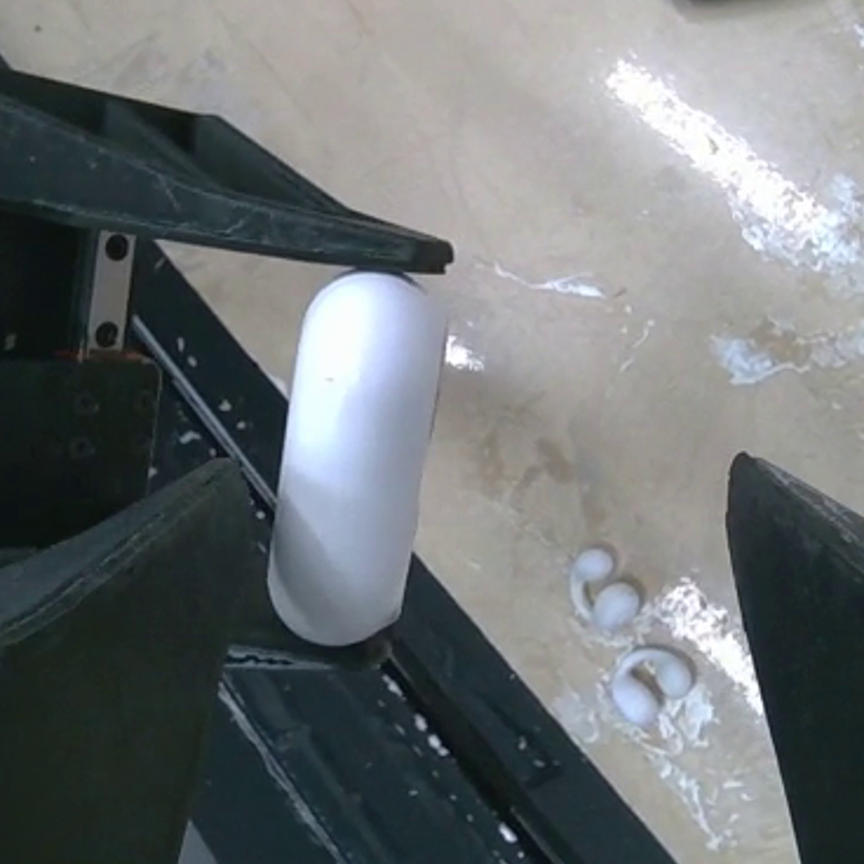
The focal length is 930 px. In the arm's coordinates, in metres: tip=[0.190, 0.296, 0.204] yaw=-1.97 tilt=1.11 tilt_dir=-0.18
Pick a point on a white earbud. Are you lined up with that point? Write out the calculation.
White earbud: pixel (611, 604)
Where the gripper would land if lowered straight down: (712, 513)
Gap right in the image: about -0.034 m
Gap up in the image: about -0.031 m
Image right, in the arm's axes = (cos(yaw), sin(yaw)) = (cos(-1.97), sin(-1.97)) = (-0.389, -0.921)
Image up, in the arm's axes = (-sin(yaw), cos(yaw)) = (0.921, -0.389)
Move = gap right * image right + gap up * image up = -0.034 * (-0.389, -0.921) + (-0.031) * (0.921, -0.389) = (-0.015, 0.043) m
New position = tip + move = (0.190, 0.296) + (-0.015, 0.043) = (0.175, 0.339) m
Distance to move = sqrt((-0.015)^2 + 0.043^2) = 0.046 m
Lined up (within 0.02 m)? 0.046 >= 0.02, so no
